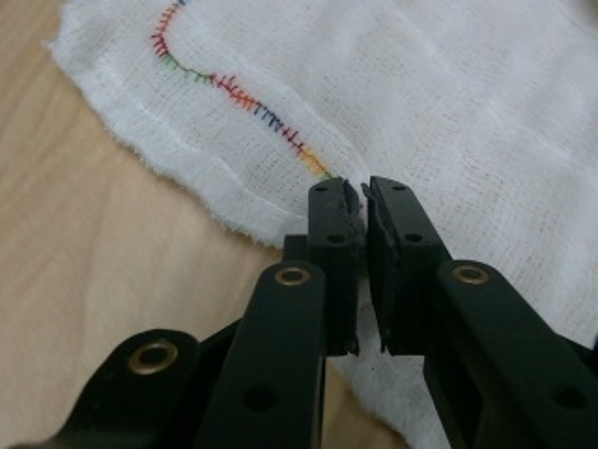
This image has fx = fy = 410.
Where along the depth axis is the point at (x=449, y=45), counting from the camera?
Answer:
It's about 132 mm away.
Figure out whether the point at (x=427, y=399) or the point at (x=445, y=174) is nearer the camera.
Answer:
The point at (x=427, y=399), I think.
How far off is the point at (x=313, y=81) from whoever took this picture?
Answer:
Around 129 mm.
